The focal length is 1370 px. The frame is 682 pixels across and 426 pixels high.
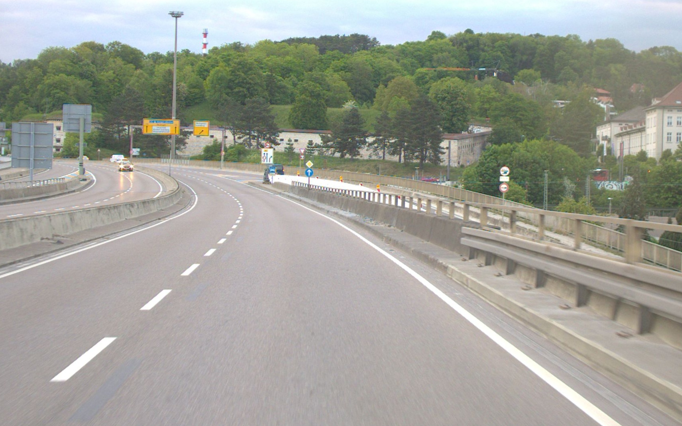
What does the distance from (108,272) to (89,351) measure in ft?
35.1

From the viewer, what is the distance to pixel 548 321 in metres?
13.9

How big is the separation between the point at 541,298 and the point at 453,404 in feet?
22.7

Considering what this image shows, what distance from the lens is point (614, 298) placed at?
14.1 metres

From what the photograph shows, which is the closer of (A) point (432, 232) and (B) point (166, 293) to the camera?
(B) point (166, 293)

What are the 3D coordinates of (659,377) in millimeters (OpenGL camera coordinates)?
(2231, -1147, -9674)

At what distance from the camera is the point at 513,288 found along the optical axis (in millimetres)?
17690

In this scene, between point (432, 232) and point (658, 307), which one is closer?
point (658, 307)

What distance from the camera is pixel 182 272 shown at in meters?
23.1

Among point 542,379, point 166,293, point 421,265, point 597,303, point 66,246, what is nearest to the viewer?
point 542,379

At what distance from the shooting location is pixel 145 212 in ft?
171

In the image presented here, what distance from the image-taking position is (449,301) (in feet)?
58.7

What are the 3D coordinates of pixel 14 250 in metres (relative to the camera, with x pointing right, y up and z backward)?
(-6.53, -0.74, -27.44)

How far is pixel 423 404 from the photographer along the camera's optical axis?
952 centimetres

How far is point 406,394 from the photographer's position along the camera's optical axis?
10023mm

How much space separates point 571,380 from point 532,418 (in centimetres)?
191

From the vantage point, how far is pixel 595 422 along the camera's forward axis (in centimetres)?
882

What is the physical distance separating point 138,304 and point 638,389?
858 cm

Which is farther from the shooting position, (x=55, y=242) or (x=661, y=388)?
(x=55, y=242)

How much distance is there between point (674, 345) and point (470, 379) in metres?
1.99

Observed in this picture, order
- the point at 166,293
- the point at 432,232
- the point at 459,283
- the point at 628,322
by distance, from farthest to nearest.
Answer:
the point at 432,232 > the point at 459,283 > the point at 166,293 > the point at 628,322

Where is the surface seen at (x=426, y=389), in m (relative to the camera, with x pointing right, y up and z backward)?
(0.64, -1.30, -10.26)

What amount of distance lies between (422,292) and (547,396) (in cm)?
938
